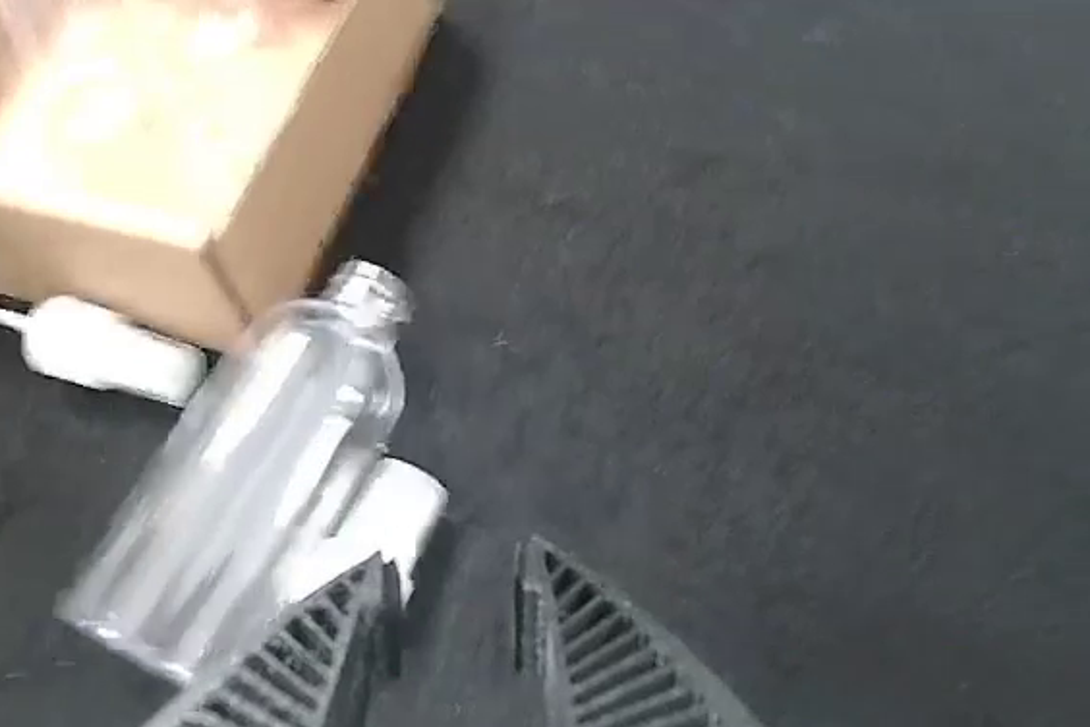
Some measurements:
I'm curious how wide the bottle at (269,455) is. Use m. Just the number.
0.041
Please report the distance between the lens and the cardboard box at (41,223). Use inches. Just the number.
7.8
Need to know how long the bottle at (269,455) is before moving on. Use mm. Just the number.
100
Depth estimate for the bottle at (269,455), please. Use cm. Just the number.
18.9
